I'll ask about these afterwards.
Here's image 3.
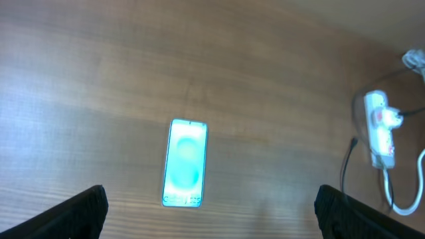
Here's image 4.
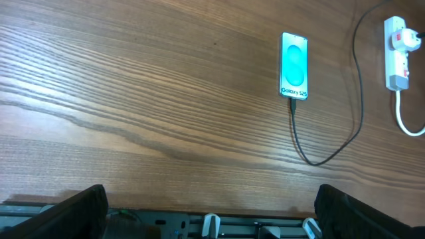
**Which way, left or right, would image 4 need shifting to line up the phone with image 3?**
Left

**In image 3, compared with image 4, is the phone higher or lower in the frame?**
Lower

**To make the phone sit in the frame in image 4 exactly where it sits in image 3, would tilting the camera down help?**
No

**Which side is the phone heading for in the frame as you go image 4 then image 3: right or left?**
Left

